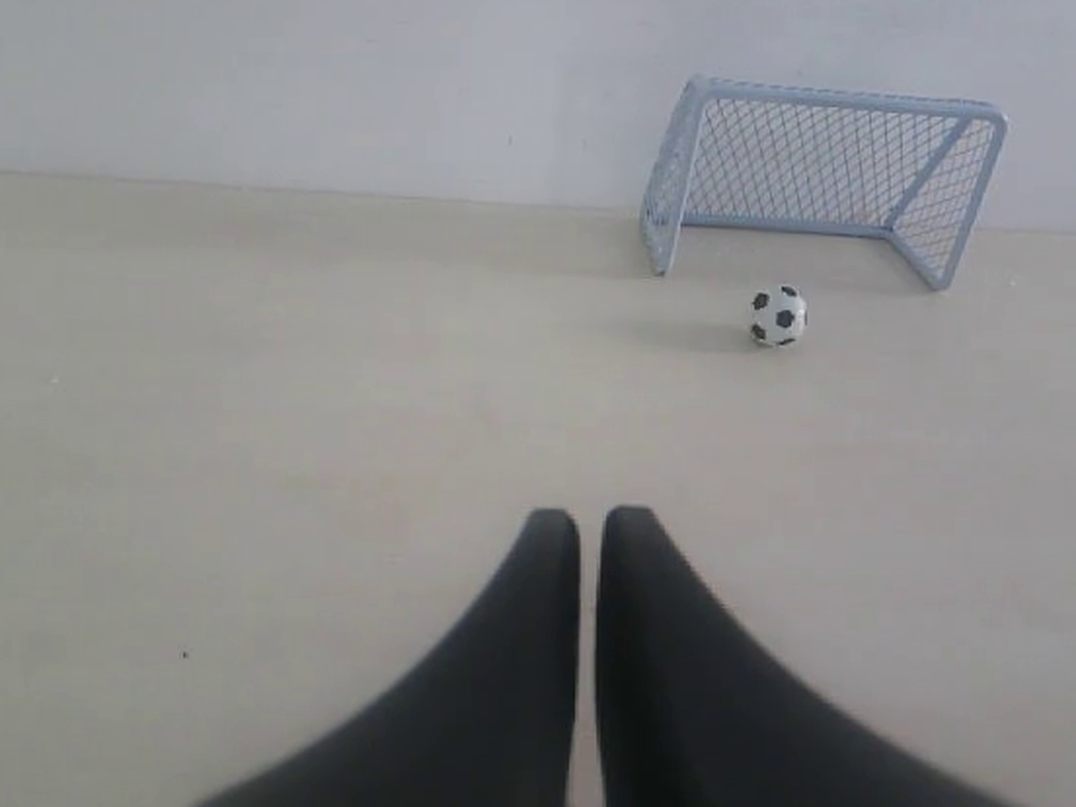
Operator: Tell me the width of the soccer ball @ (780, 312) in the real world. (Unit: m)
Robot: I'd put it at 0.029 m.
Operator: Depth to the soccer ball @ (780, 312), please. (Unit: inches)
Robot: About 21.4 in.
